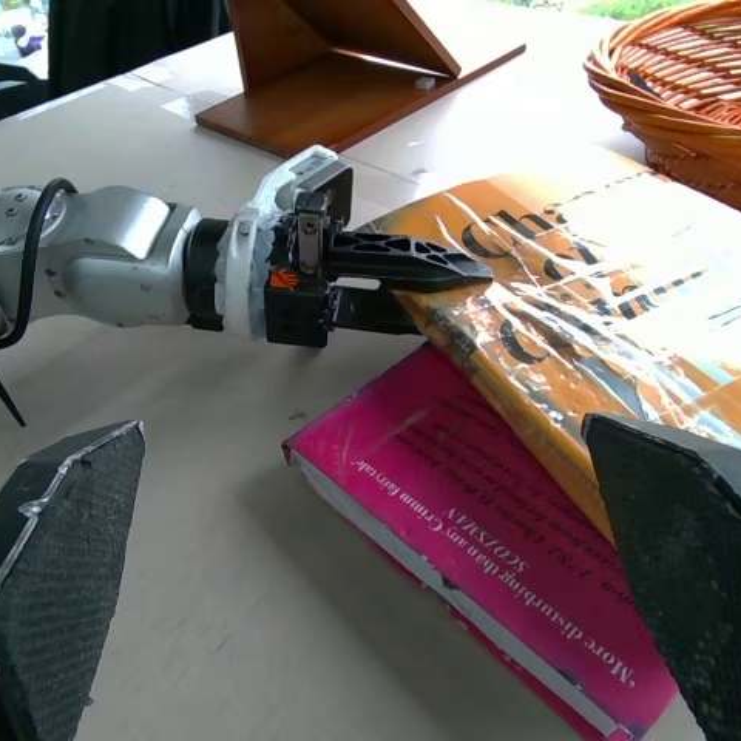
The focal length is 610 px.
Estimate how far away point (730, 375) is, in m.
0.214
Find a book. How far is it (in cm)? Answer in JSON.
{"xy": [414, 459], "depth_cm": 23.5}
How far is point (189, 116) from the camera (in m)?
0.581
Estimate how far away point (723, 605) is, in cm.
6.8
